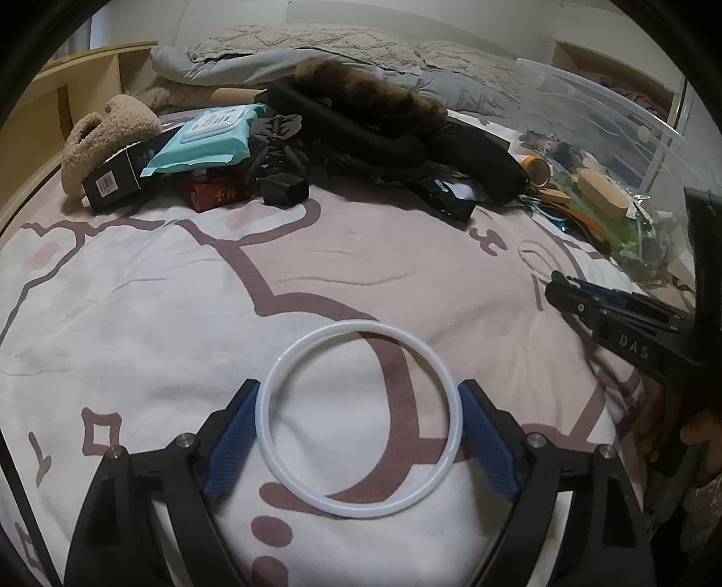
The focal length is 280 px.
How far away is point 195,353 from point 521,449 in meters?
0.14

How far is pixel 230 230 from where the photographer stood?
0.18 metres

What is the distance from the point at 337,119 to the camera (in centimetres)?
19.2

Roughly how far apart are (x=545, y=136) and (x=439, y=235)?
37.0cm

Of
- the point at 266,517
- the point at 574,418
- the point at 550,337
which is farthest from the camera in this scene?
the point at 550,337

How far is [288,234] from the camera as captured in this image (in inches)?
6.89

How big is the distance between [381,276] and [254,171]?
144 mm

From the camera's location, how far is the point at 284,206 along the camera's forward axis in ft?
0.66

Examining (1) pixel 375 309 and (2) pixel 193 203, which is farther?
(2) pixel 193 203

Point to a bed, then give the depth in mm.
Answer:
(181, 280), 140 mm

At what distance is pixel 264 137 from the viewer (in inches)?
7.38

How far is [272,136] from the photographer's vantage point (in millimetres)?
188

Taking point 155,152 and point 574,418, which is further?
point 155,152

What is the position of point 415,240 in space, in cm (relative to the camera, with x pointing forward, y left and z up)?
(18.5, -3.9, 4.8)

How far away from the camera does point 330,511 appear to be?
77 millimetres

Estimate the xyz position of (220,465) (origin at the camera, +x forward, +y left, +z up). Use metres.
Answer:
(0.068, 0.042, -0.048)

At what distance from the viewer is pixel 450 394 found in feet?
0.36

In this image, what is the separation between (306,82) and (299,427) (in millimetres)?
278
